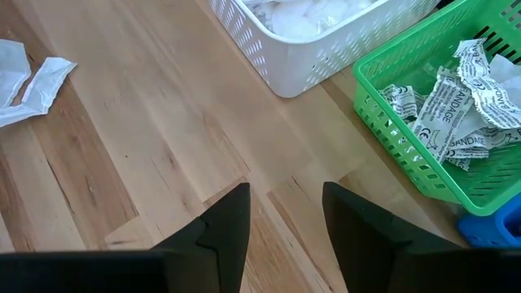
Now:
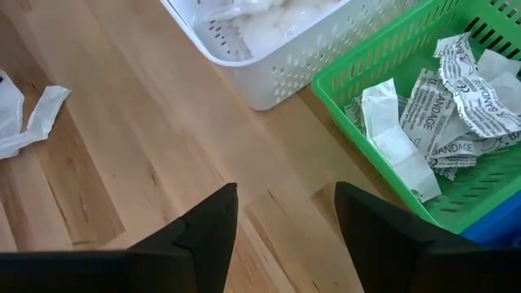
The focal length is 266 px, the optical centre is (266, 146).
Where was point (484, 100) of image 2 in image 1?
[497, 98]
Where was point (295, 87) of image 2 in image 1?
[322, 76]
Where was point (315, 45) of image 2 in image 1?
[357, 34]
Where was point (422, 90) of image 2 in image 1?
[444, 85]
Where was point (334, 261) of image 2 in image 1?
hidden
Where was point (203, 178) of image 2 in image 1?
[224, 162]
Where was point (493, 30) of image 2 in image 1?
[501, 39]
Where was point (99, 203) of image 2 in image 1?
[109, 184]
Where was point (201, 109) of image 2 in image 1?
[222, 93]
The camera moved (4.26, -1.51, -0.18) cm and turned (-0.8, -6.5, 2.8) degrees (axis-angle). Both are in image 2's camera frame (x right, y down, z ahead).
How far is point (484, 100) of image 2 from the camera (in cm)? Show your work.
Same point in image 1: (497, 98)
Lens distortion: small
Without the rotation = (497, 98) rotated by (0.8, 6.5, -2.8) degrees = (554, 75)
Disparity in x = 554 - 484 = 70 px
Pixels from centre = 554 - 266 = 288 px
Depth = (focal length × move right - pixels from centre × move ahead) / disparity = (266 × 4.26 - 288 × (-0.18)) / 70 = (1133.16 - (-51.84)) / 70 = 1185 / 70 = 16.9 cm
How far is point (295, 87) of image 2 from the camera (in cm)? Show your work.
Same point in image 1: (322, 76)
Lens distortion: small
Without the rotation = (322, 76) rotated by (0.8, 6.5, -2.8) degrees = (351, 66)
Disparity in x = 351 - 295 = 56 px
Pixels from centre = 351 - 266 = 85 px
Depth = (focal length × move right - pixels from centre × move ahead) / disparity = (266 × 4.26 - 85 × (-0.18)) / 56 = (1133.16 - (-15.3)) / 56 = 1148.46 / 56 = 20.5 cm
